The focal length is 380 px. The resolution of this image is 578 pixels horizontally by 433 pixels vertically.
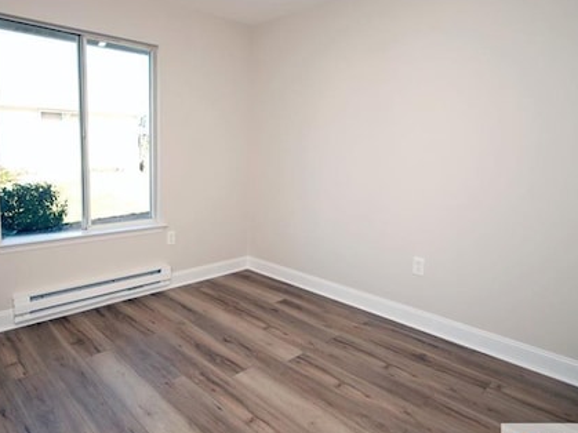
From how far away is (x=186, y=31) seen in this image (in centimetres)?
326

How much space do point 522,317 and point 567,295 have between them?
28 cm

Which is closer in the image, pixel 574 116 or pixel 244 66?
pixel 574 116

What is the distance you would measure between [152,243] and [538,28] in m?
3.11

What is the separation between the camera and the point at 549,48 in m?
2.30

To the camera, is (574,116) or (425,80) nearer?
(574,116)

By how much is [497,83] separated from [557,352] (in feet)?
5.27

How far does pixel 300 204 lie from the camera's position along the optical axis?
3.67 metres

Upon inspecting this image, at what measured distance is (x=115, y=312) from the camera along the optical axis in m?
2.91

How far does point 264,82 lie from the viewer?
3.80 m

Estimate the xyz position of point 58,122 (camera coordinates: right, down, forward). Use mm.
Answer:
(-1786, -730, 2688)

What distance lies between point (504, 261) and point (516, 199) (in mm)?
394

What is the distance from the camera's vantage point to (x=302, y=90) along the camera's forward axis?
3482 millimetres

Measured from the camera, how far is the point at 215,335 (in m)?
2.67

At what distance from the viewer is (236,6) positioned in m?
3.22

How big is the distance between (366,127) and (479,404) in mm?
1931

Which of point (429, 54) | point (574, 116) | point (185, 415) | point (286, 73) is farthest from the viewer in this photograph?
point (286, 73)

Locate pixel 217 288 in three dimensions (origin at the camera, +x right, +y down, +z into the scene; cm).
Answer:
(-69, 66, 355)

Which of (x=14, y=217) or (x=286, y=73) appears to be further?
(x=286, y=73)

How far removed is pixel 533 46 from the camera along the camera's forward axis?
2345 millimetres

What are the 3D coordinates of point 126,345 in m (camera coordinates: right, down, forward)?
(-1.07, 0.84, 2.44)

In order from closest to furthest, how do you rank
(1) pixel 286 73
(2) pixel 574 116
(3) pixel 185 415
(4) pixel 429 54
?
(3) pixel 185 415
(2) pixel 574 116
(4) pixel 429 54
(1) pixel 286 73

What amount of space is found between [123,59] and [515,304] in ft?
11.0
